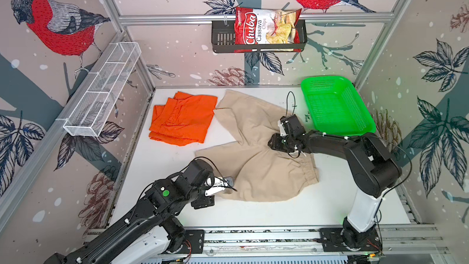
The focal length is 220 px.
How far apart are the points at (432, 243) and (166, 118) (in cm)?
116.7
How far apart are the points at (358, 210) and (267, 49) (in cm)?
65.0
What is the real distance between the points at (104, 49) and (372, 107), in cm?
129.3
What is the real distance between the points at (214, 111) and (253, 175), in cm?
37.5
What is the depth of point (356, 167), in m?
0.512
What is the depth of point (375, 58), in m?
1.096
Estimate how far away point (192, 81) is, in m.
1.240
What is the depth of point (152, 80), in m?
1.239
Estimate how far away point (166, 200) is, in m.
0.509
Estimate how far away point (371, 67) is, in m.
1.140
